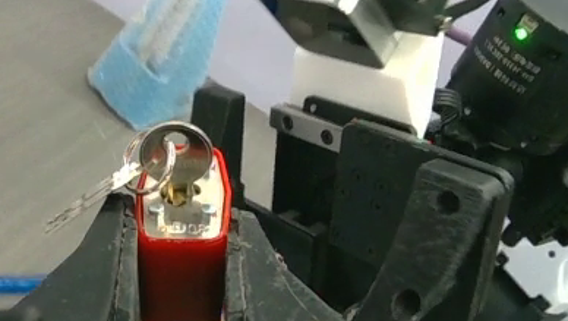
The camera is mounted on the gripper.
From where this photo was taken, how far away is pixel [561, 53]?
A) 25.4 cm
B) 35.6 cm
A) 25.4 cm

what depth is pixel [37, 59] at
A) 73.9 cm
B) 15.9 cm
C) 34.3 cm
A) 73.9 cm

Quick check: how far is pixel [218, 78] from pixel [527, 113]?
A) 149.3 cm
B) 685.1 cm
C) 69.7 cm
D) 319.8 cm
C) 69.7 cm

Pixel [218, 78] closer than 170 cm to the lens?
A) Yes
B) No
A) Yes

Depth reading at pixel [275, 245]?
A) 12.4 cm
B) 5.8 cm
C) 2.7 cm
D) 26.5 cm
D) 26.5 cm

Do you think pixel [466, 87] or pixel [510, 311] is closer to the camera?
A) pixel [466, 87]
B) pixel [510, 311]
A) pixel [466, 87]

